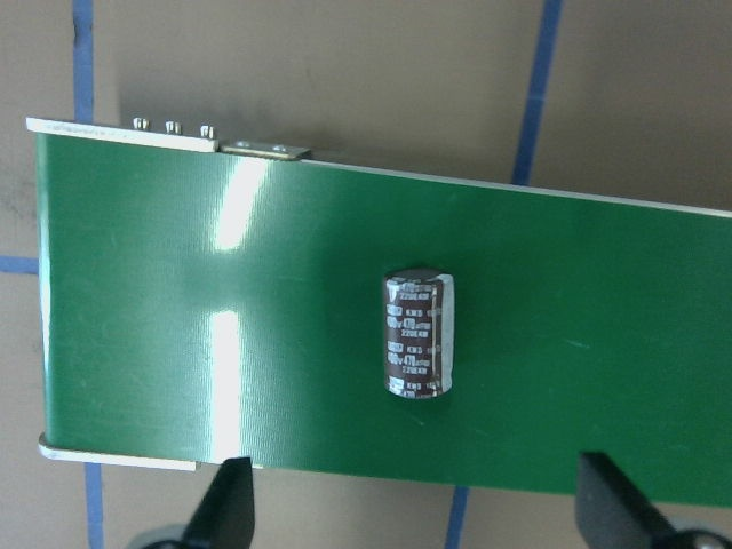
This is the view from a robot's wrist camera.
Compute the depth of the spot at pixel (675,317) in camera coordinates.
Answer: ~24.5 cm.
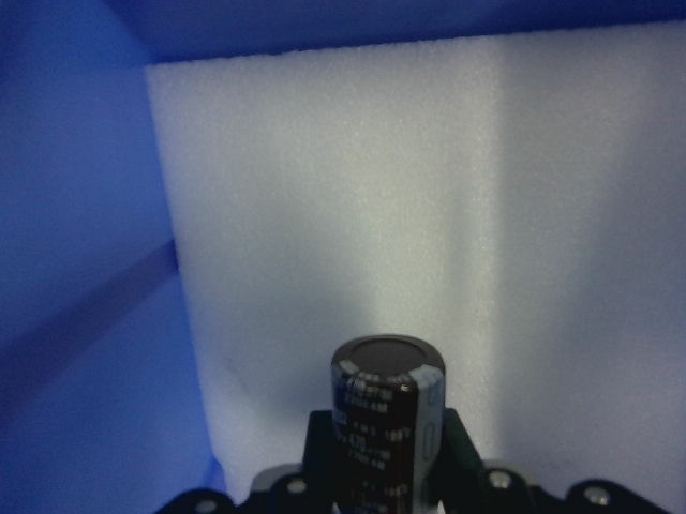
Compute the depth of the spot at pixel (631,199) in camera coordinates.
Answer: ~18.6 cm.
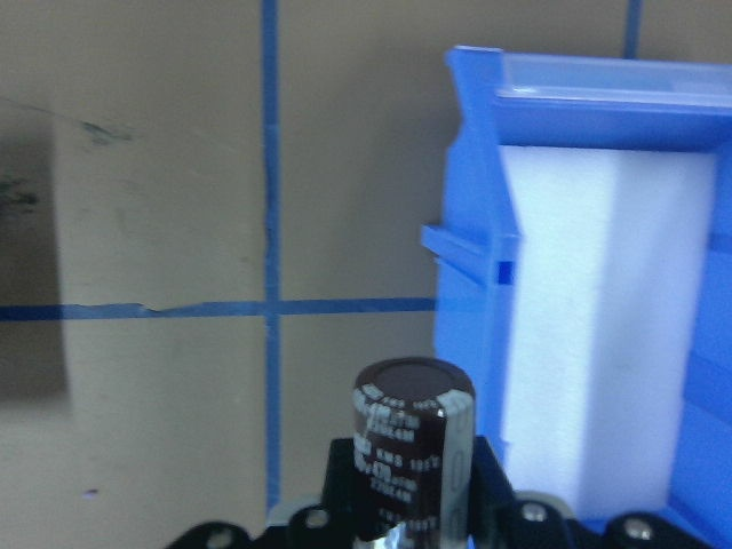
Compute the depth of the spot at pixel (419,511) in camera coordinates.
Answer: ~12.0 cm.
